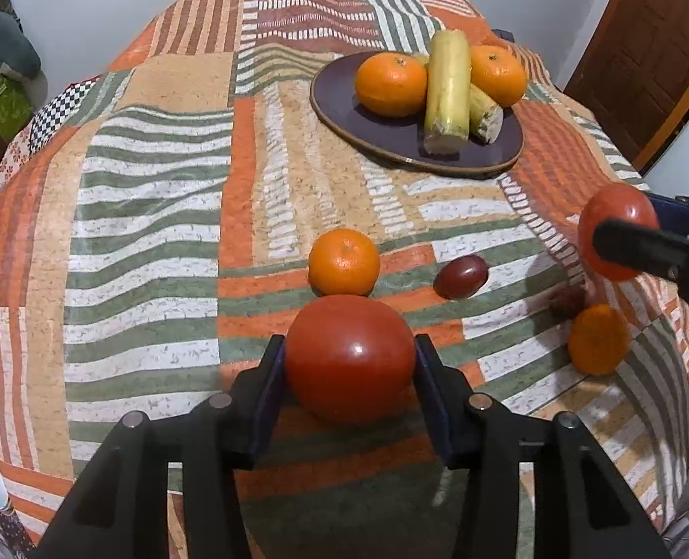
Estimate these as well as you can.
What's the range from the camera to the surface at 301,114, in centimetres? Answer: The estimated depth of the surface at 301,114 from the camera is 21.5cm.
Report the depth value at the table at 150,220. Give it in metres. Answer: Relative to the camera, the table at 150,220 sits at a depth of 0.169m.
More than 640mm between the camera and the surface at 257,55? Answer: no
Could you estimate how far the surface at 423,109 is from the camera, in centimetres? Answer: The surface at 423,109 has a depth from the camera of 21.6cm.
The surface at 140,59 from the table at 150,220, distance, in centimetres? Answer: Taking depth into account, the surface at 140,59 and the table at 150,220 are 26.8cm apart.
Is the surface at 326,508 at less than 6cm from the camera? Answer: no
